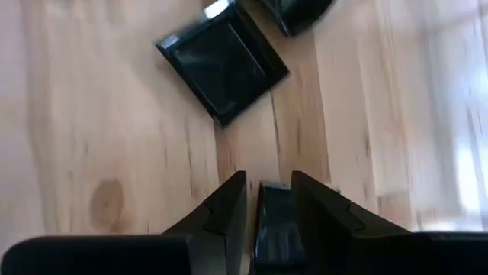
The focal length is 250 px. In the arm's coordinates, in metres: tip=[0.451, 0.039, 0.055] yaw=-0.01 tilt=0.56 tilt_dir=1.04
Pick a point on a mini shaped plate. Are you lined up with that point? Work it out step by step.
Mini shaped plate: at (272, 221)
Where the gripper would land: (237, 176)
Offset right in the picture ≈ 0.021 m
Offset up in the picture ≈ -0.030 m
Picture right, in the arm's axes = (cos(yaw), sin(yaw)) = (cos(-0.01), sin(-0.01)) = (1.000, -0.010)
Picture up, in the arm's axes = (-sin(yaw), cos(yaw)) = (0.010, 1.000)
Move = offset right × picture right + offset up × picture up = 0.021 × (1.000, -0.010) + (-0.030) × (0.010, 1.000) = (0.021, -0.030) m
Target = tip + move = (0.451, 0.039) + (0.021, -0.030) = (0.472, 0.009) m
Distance to move = √(0.021² + (-0.030)²) = 0.037 m
Lined up (within 0.02 m)? 0.037 ≥ 0.02, so no
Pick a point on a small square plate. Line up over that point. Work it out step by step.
Small square plate: at (222, 69)
Where the gripper would land: (237, 176)
Offset right in the picture ≈ -0.014 m
Offset up in the picture ≈ 0.068 m
Picture right, in the arm's axes = (cos(yaw), sin(yaw)) = (cos(-0.01), sin(-0.01)) = (1.000, -0.010)
Picture up, in the arm's axes = (-sin(yaw), cos(yaw)) = (0.010, 1.000)
Move = offset right × picture right + offset up × picture up = -0.014 × (1.000, -0.010) + 0.068 × (0.010, 1.000) = (-0.013, 0.068) m
Target = tip + move = (0.451, 0.039) + (-0.013, 0.068) = (0.438, 0.107) m
Distance to move = √((-0.013)² + 0.068²) = 0.069 m
Lined up already (within 0.02 m)? 0.069 ≥ 0.02, so no
